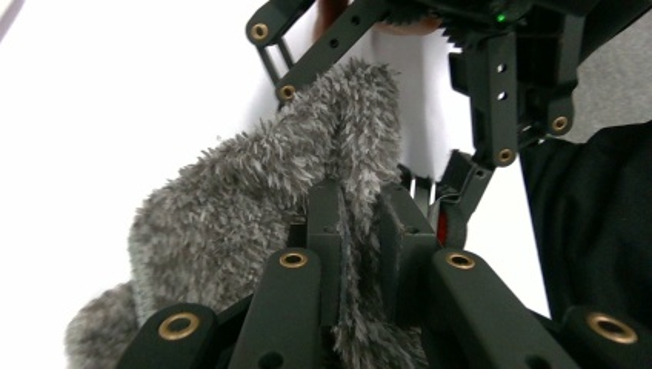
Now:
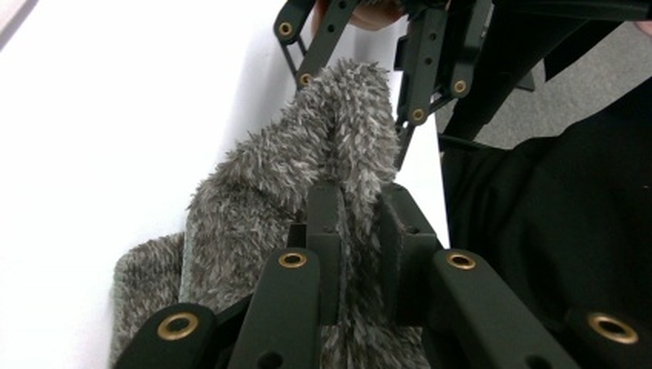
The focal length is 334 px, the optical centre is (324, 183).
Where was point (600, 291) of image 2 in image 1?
out of view
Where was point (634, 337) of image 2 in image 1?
on the gripper
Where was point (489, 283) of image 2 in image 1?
on the gripper
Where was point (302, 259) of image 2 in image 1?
on the gripper
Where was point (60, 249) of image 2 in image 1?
[67, 326]
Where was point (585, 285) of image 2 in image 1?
out of view
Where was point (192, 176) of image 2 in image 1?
hidden
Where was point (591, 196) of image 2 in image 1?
out of view
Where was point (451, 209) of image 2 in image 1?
hidden
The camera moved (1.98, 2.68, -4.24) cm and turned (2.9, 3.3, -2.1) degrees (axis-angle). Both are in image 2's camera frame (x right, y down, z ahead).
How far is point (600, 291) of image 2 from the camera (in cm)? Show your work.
In image 1: out of view, so can't triangulate
Depth: about 23.7 cm
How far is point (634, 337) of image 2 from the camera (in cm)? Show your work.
In image 1: it moves with the camera, so can't triangulate
Depth: about 4.9 cm
